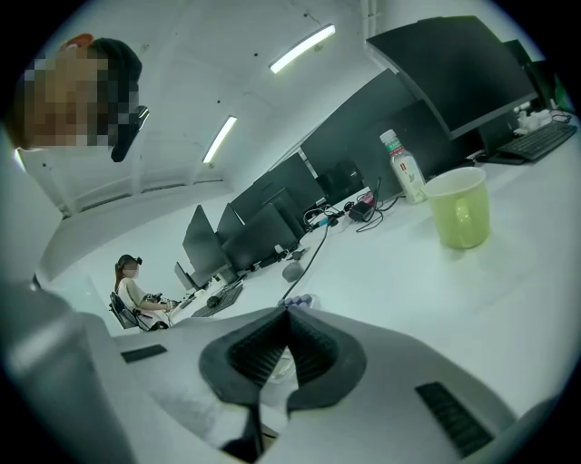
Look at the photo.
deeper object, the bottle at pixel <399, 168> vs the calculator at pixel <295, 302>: the bottle
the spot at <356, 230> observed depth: 41.1cm
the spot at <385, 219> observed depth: 34.2cm
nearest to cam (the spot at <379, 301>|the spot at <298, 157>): the spot at <379, 301>
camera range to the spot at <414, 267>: 15.9cm
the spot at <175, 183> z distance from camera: 296.9cm
